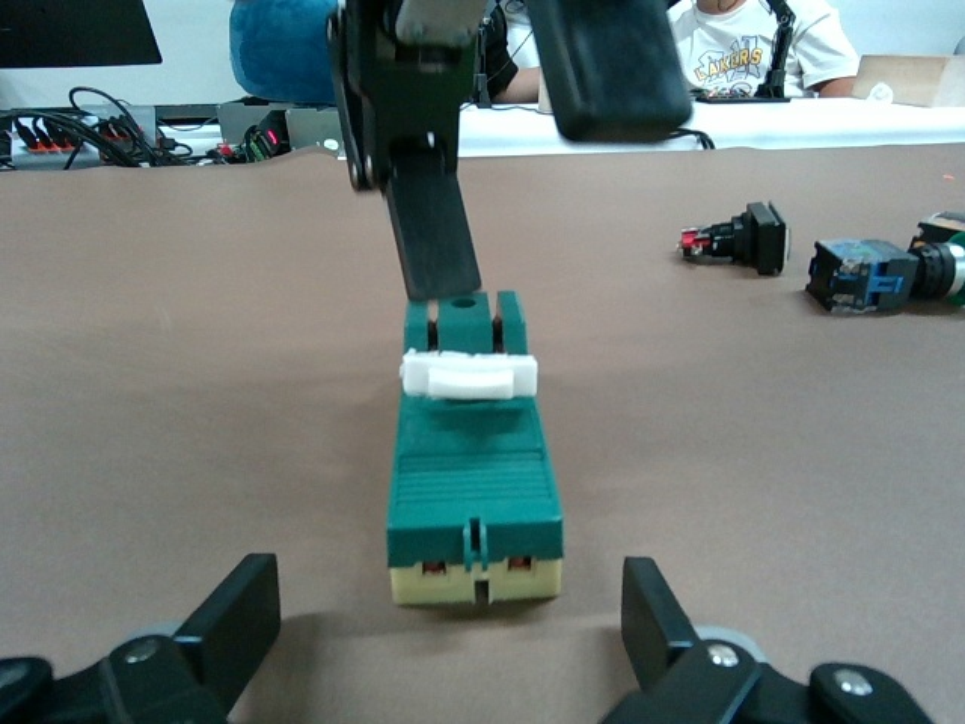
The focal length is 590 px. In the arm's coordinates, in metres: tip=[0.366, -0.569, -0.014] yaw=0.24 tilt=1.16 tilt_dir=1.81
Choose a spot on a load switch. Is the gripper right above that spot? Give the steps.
Load switch: pixel (475, 454)
Where the gripper would land: (450, 589)
Gap right in the image ≈ 0.007 m
Gap up in the image ≈ 0.016 m
Image right, in the arm's axes = (cos(yaw), sin(yaw)) = (cos(0.24), sin(0.24)) = (0.971, 0.238)
Image up, in the arm's axes = (-sin(yaw), cos(yaw)) = (-0.238, 0.971)
Move = gap right × image right + gap up × image up = 0.007 × (0.971, 0.238) + 0.016 × (-0.238, 0.971) = (0.003, 0.017) m
Target = tip + move = (0.366, -0.569) + (0.003, 0.017) = (0.369, -0.552) m
Distance to move = √(0.003² + 0.017²) = 0.017 m
Lined up (within 0.02 m)? 0.017 < 0.02, so yes
